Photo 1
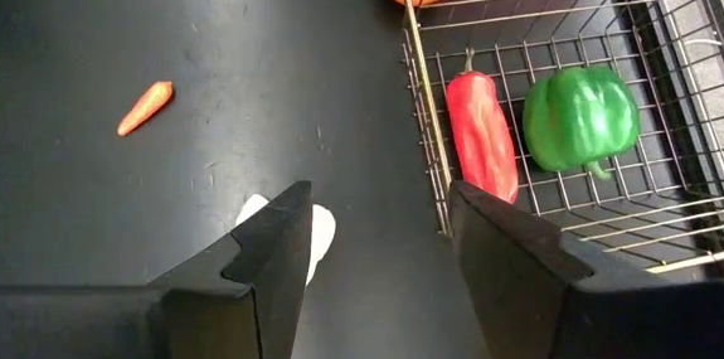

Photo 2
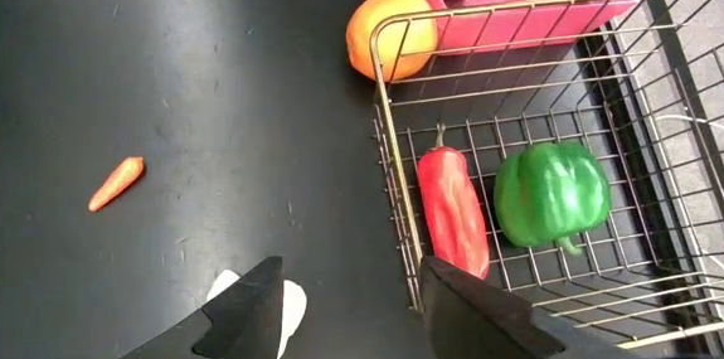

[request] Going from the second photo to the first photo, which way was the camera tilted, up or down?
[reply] down
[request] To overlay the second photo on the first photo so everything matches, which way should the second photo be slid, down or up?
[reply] up
